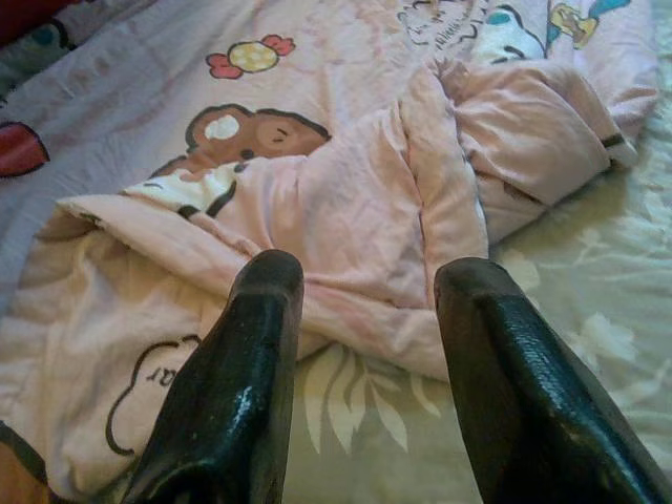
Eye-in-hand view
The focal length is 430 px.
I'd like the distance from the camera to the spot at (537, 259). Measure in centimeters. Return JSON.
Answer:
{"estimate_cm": 37.9}
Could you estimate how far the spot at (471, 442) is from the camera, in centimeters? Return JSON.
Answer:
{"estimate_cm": 8.2}
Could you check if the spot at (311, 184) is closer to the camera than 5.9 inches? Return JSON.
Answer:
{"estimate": false}
